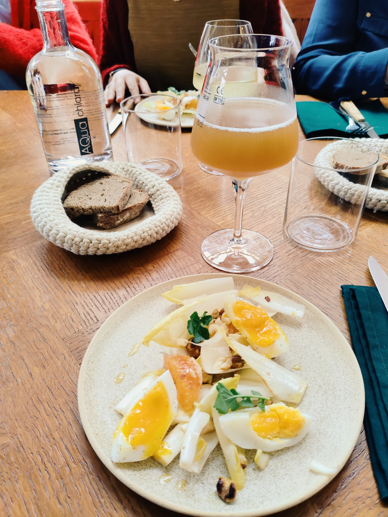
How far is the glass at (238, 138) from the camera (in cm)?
35.3
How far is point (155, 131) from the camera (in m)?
0.494
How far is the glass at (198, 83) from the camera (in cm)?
51.8
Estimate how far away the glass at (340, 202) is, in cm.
40.4
